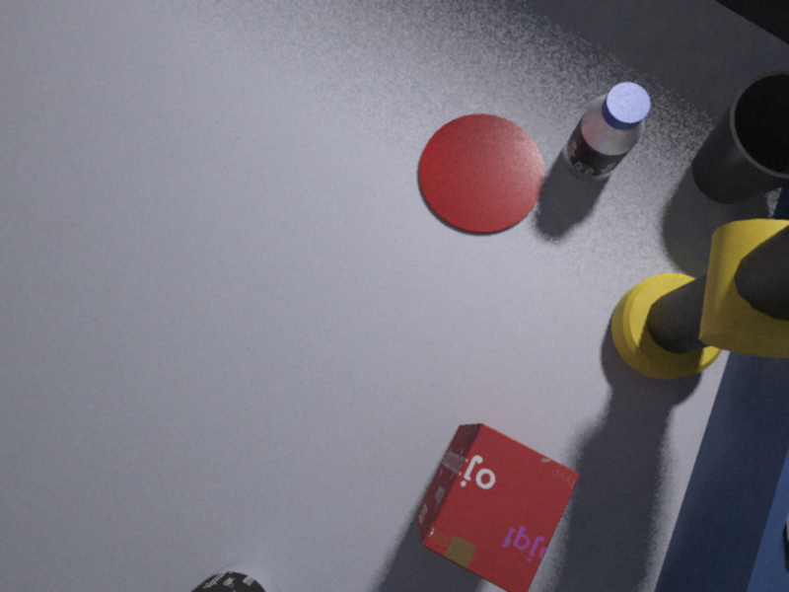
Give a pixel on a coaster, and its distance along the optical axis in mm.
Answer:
(481,173), 569 mm

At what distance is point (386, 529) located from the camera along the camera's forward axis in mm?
519

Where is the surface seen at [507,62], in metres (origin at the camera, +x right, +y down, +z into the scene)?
(0.096, -0.199, 0.592)

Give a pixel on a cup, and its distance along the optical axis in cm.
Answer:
(758,137), 55.8 cm

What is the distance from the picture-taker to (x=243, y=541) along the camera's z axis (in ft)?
1.697

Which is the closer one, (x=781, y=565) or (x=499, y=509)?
(x=499, y=509)

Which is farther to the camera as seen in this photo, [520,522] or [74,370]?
[74,370]

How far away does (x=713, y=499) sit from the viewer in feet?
1.570

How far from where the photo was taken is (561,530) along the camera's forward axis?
1.705ft

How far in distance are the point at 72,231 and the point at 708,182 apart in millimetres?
511

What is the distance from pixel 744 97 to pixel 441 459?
34.9cm

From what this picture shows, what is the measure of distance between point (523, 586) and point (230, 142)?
1.327 feet

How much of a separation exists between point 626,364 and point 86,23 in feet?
1.754

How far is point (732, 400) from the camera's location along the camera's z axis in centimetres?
50.9

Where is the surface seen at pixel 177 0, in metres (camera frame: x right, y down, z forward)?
(-0.188, -0.256, 0.602)

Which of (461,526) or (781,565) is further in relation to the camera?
(781,565)

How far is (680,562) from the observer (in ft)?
1.607

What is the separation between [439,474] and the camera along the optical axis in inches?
19.55

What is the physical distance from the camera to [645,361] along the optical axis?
51.1 centimetres
